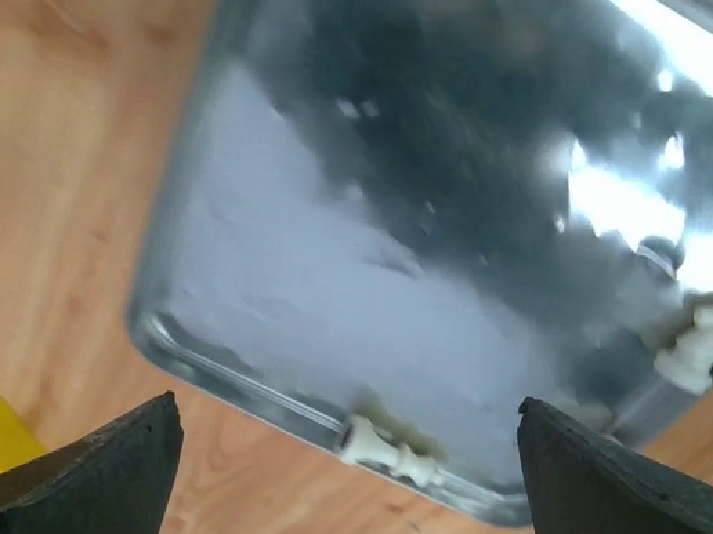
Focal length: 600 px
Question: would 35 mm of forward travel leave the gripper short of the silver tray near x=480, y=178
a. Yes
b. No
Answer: a.

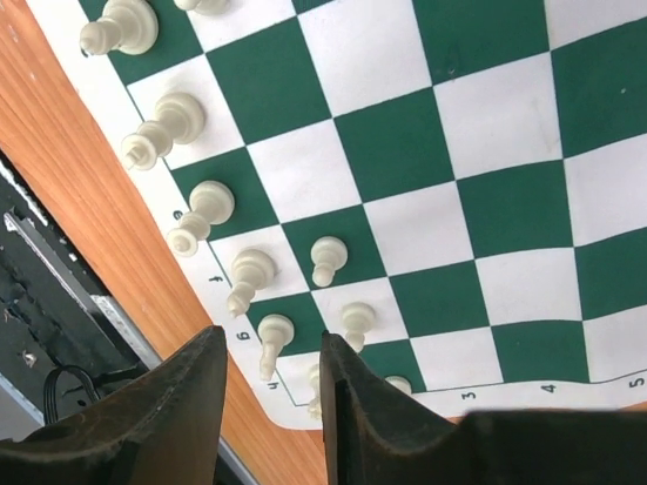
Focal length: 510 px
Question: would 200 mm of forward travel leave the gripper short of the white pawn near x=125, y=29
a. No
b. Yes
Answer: a.

